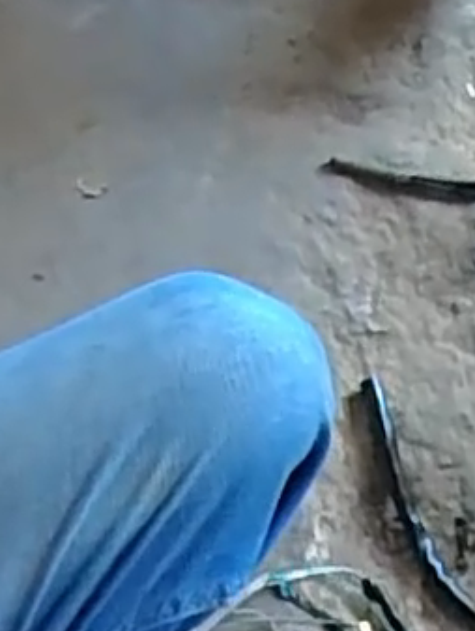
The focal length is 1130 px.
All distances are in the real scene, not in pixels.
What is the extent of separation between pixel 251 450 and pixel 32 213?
0.534 meters

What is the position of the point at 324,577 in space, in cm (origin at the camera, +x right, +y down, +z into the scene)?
(5.8, 17.9, 79.9)

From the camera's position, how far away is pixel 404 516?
0.841 meters

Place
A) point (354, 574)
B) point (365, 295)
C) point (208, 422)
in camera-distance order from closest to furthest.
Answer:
point (208, 422), point (354, 574), point (365, 295)

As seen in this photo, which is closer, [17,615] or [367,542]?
[17,615]

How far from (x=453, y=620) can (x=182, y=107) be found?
1.551 ft

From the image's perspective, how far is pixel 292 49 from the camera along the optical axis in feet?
3.427

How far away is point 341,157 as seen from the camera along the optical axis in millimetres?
973

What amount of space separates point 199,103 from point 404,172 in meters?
0.190

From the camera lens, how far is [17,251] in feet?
2.968

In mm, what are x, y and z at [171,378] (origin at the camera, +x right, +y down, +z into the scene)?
(-26, 24, 439)

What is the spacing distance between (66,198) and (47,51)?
178 mm

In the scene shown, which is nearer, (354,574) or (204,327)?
(204,327)

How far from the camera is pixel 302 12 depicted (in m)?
1.071

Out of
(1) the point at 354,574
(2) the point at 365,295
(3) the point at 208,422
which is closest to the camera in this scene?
(3) the point at 208,422

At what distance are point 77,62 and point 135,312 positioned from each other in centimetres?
61.7

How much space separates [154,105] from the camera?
0.992 m

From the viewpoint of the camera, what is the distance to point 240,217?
3.067ft

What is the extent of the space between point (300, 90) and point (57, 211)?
25.8 cm

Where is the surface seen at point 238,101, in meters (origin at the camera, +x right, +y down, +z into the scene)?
(0.001, -0.192, 1.006)

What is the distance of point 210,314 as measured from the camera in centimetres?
45.3

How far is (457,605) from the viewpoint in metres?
0.818

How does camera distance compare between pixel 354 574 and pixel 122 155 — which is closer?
pixel 354 574
